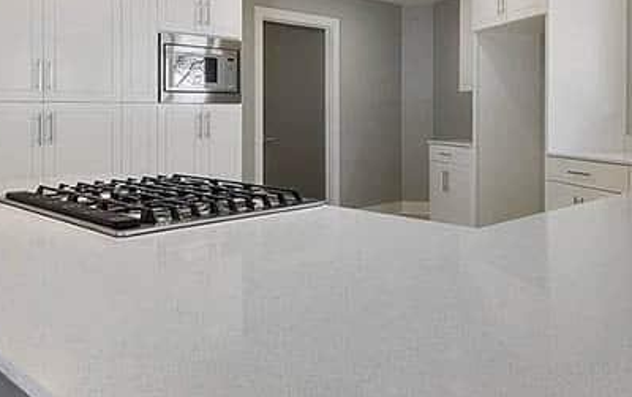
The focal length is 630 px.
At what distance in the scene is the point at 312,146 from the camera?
613 cm

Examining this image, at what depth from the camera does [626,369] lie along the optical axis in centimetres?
58

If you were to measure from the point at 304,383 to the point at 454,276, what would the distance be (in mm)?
417

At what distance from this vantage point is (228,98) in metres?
4.49

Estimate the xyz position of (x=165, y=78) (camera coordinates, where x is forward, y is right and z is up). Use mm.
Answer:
(4098, -980, 793)

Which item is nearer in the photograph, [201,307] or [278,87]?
[201,307]

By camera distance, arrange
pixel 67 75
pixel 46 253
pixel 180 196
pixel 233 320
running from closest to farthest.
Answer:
pixel 233 320 < pixel 46 253 < pixel 180 196 < pixel 67 75

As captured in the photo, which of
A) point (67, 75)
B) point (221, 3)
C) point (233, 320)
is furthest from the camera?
point (221, 3)

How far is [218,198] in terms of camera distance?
5.34ft

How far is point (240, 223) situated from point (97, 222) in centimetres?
30

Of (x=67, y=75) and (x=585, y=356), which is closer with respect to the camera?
(x=585, y=356)

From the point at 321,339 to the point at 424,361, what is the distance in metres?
0.12

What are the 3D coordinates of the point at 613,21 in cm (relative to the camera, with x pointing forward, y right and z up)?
(391, 194, 115)

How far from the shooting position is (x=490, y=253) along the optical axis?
3.51 ft

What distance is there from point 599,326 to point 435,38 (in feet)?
20.1

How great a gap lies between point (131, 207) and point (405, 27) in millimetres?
5677

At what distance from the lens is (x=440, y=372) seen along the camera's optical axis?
588 mm

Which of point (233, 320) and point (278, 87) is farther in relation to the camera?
point (278, 87)

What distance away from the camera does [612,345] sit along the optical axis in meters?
0.64

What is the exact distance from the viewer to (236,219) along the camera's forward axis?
4.76 ft

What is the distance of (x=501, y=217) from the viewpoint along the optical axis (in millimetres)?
4900

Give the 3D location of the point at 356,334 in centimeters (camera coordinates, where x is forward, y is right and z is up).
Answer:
(70, 4, -14)

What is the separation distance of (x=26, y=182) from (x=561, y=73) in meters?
3.08
